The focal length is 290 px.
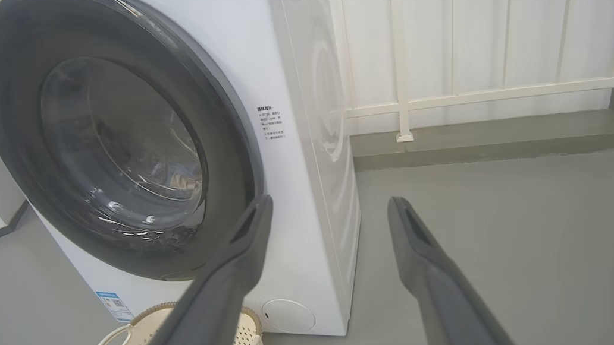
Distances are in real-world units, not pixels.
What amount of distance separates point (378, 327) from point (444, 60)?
0.916 m

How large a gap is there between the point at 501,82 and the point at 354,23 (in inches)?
23.17

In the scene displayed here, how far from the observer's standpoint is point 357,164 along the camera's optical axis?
111.7 cm

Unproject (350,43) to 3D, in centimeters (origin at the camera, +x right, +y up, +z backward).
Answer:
(16.0, 48.4, -104.7)

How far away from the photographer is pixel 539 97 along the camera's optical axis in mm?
1043

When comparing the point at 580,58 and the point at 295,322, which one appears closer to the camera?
the point at 295,322

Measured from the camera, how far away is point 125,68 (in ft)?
1.225

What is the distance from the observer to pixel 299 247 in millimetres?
468

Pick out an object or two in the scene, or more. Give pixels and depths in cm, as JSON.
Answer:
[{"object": "white railing", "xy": [477, 95], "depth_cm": 100.7}]

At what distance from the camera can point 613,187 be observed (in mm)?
744

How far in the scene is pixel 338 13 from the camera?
0.998 metres

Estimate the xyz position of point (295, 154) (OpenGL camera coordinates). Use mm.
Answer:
(-15, 24, -390)

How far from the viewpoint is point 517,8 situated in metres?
0.885

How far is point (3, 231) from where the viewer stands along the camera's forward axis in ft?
4.572

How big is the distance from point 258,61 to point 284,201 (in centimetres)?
19.9

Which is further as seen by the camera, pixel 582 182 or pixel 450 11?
pixel 450 11

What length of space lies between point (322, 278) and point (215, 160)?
26.3 cm

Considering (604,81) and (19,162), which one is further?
(604,81)
